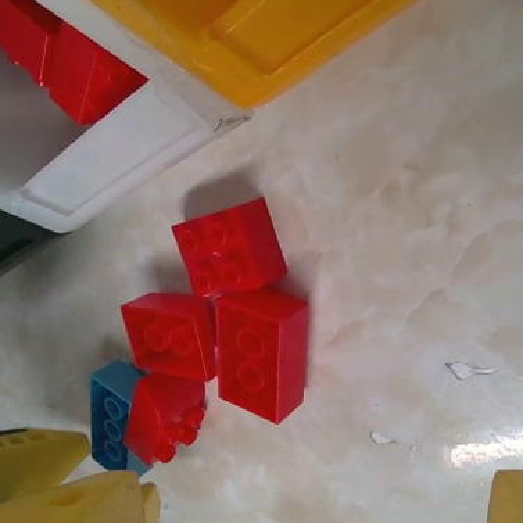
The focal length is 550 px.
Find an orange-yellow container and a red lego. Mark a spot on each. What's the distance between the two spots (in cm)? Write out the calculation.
Orange-yellow container: pixel (251, 21), depth: about 14.2 cm
Red lego: pixel (261, 323), depth: about 20.8 cm
Gap in the image plane: about 8.3 cm
Depth gap = 20.8 - 14.2 = 6.6 cm
Total distance = sqrt(gap in the image plane^2 + depth gap^2) = sqrt(8.3^2 + 6.6^2) = 10.6 cm
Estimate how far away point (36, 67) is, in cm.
20.7
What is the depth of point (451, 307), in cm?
18.8
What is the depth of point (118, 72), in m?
0.198
